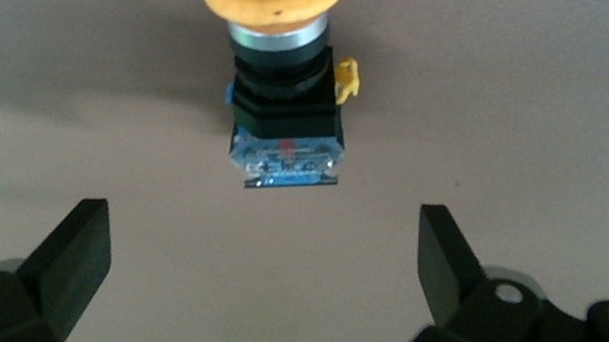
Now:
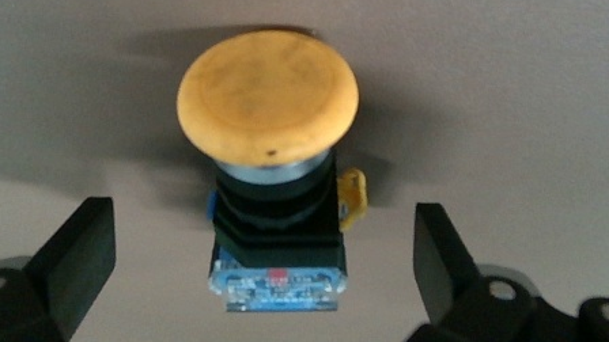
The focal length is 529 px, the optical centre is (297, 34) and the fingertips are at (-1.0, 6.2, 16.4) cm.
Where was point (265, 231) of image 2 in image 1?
[274, 101]
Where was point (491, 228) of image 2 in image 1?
[470, 123]
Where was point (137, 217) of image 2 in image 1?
[150, 143]
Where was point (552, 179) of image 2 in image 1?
[520, 75]
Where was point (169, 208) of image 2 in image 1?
[182, 124]
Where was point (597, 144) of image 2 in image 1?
[555, 40]
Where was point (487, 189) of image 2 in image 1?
[464, 84]
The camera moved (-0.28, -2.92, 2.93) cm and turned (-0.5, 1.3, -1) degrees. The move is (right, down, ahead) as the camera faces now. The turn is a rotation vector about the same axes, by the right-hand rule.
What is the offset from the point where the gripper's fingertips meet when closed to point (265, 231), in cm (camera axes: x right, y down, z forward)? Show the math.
Match in image 1: (274, 101)
Lens distortion: small
With the camera's turn undone = (274, 101) rotated by (0.5, -1.3, 1) degrees = (261, 96)
Disparity in y = 96 − 231 = -135 px
Pixels from centre = 96 − 34 = 62 px
Depth = (focal length × move down − pixels from centre × move ahead) / disparity = (529 × (-2.92) − 62 × 2.93) / (-135) = (-1544.68 − 181.66) / (-135) = -1726.34 / (-135) = 12.8 cm
Right of the camera = (x − centre x) × depth / focal length = (265 − 297) × 12.8 / 529 = -0.8 cm
Down from the camera = (y − centre y) × depth / focal length = (231 − 34) × 12.8 / 529 = 4.8 cm
Offset = (right, down, depth) − fingertips = (-0.8, 4.8, 12.8) − (-1.0, 6.2, 16.4) = (0.2, -1.4, -3.6) cm
Between the fingers? maybe
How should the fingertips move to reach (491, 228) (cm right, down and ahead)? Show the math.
Match in image 1: (470, 123)
Lens distortion: small
With the camera's turn undone = (470, 123) rotated by (0.5, -1.3, 1) degrees = (455, 121)
Disparity in y = 121 − 228 = -107 px
Pixels from centre = 121 − 34 = 87 px
Depth = (focal length × move down − pixels from centre × move ahead) / disparity = (529 × (-2.92) − 87 × 2.93) / (-107) = (-1544.68 − 254.91) / (-107) = -1799.59 / (-107) = 16.8 cm
Right of the camera = (x − centre x) × depth / focal length = (491 − 297) × 16.8 / 529 = 6.2 cm
Down from the camera = (y − centre y) × depth / focal length = (228 − 34) × 16.8 / 529 = 6.2 cm
Offset = (right, down, depth) − fingertips = (6.2, 6.2, 16.8) − (-1.0, 6.2, 16.4) = (7.2, 0.0, 0.4) cm
Between the fingers? no
